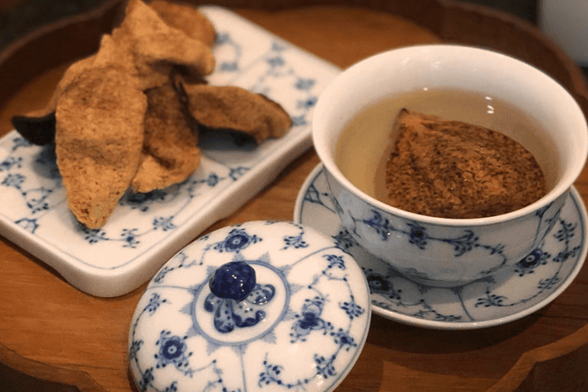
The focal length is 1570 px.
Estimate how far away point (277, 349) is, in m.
0.53
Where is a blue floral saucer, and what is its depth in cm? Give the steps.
Position in the image: (470, 297)
Endpoints: (296, 221), (571, 281)
Apparent size = √((571 − 296)² + (281 − 221)²) = 281 px
True size ≈ 10.5 cm
Depth = focal length × true size / apparent size = 1570 × 10.5 / 281 = 58.7 cm
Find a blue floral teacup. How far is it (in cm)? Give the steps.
Position in the image: (443, 235)
Endpoints: (326, 169), (587, 150)
Apparent size = √((587 − 326)² + (169 − 150)²) = 262 px
True size ≈ 9.7 cm
Depth = focal length × true size / apparent size = 1570 × 9.7 / 262 = 58.1 cm
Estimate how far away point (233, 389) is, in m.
0.53
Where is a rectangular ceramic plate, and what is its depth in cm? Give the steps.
Position in the image: (154, 215)
Endpoints: (11, 240), (337, 72)
Apparent size = √((337 − 11)² + (240 − 72)²) = 367 px
True size ≈ 14.7 cm
Depth = focal length × true size / apparent size = 1570 × 14.7 / 367 = 62.9 cm
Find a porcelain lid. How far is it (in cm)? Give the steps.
Position in the image: (249, 326)
Endpoints: (133, 378), (361, 275)
Apparent size = √((361 − 133)² + (378 − 275)²) = 250 px
True size ≈ 8.6 cm
Depth = focal length × true size / apparent size = 1570 × 8.6 / 250 = 54.0 cm
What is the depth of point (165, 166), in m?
0.63
